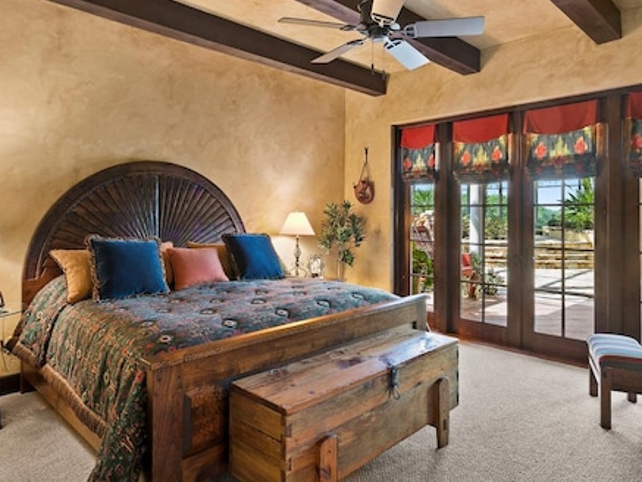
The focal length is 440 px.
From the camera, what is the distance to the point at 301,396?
197 centimetres

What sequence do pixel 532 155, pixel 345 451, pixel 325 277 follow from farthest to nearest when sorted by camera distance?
pixel 325 277
pixel 532 155
pixel 345 451

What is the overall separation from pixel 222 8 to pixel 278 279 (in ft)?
7.87

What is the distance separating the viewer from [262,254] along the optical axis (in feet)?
13.7

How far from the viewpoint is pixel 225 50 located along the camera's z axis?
156 inches

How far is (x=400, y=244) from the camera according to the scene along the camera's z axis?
556 centimetres

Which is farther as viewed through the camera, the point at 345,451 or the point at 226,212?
the point at 226,212

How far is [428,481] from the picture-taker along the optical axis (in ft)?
7.51

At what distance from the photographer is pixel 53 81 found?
358 cm

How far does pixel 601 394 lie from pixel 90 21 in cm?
483

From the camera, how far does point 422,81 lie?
506cm

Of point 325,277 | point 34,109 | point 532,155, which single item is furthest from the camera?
point 325,277

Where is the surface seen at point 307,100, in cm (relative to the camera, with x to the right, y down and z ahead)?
(-16, -177, 544)

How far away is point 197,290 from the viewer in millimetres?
3470

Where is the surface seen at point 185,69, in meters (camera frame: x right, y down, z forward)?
(-1.34, -1.71, 4.34)

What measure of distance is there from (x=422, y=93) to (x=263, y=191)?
2.20 metres

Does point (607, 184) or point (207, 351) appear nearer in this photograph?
point (207, 351)

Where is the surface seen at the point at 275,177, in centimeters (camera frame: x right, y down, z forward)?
(-53, -77, 521)

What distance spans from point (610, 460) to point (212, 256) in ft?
10.2

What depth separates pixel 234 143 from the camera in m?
4.79

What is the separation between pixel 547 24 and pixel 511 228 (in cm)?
198

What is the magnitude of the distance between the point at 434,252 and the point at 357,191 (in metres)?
1.30
